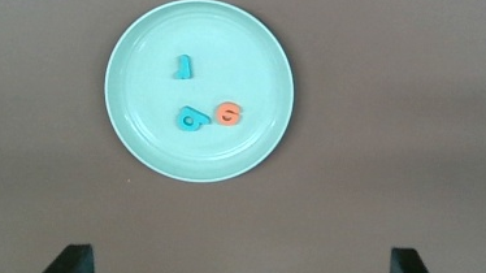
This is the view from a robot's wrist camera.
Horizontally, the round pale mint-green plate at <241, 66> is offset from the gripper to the left.
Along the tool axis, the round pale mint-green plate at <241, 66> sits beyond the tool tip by 0.39 m.
